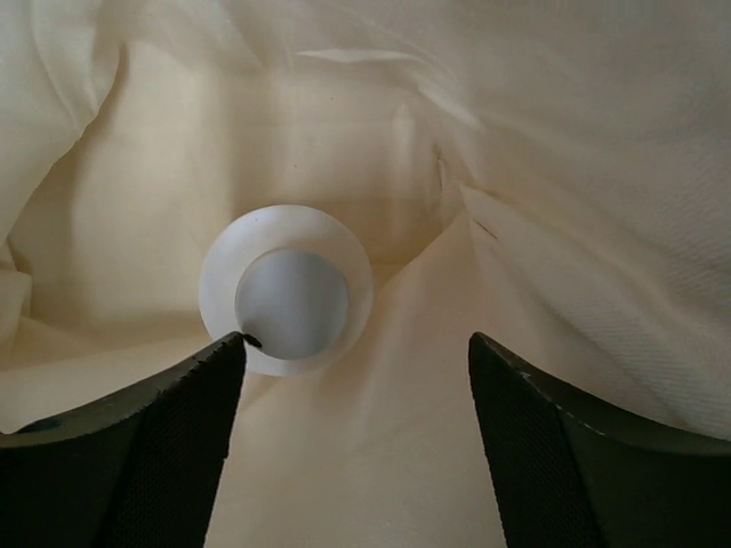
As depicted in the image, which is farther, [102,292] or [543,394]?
[102,292]

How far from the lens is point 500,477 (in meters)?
0.114

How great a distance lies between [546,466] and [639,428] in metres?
0.019

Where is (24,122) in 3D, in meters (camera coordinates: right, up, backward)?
(-0.156, 0.071, -0.199)

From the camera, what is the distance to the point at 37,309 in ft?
0.842

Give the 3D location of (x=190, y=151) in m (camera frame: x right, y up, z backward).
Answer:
(-0.108, 0.077, -0.268)

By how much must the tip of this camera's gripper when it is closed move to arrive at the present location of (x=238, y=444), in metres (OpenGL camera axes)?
(-0.060, -0.060, -0.067)

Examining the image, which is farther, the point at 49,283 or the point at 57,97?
the point at 49,283

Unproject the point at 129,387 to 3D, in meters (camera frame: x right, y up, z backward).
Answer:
(-0.052, -0.024, -0.097)

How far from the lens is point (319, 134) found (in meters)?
0.280

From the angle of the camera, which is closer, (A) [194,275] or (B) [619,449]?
(B) [619,449]

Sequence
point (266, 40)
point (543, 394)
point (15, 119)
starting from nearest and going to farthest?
point (543, 394), point (15, 119), point (266, 40)

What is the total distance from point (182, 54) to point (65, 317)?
0.167 m

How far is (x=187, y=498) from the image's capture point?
0.101 metres

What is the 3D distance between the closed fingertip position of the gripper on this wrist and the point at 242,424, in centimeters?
10.6

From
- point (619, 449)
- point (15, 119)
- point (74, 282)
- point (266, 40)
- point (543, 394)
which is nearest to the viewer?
point (619, 449)

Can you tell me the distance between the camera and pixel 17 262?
0.252m

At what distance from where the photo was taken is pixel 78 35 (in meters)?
0.201

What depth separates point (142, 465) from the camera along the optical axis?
80 mm

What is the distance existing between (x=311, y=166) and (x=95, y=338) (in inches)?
6.61

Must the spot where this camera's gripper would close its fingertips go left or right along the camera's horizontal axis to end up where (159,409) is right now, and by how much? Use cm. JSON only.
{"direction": "left", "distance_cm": 3.7}

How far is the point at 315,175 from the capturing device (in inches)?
11.21

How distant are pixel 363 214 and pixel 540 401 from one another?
21.2 centimetres

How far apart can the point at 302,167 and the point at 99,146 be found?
116 mm

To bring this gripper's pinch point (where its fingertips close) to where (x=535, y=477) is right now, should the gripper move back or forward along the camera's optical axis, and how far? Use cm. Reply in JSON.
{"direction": "back", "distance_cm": 5.6}

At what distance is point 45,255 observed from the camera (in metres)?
0.255
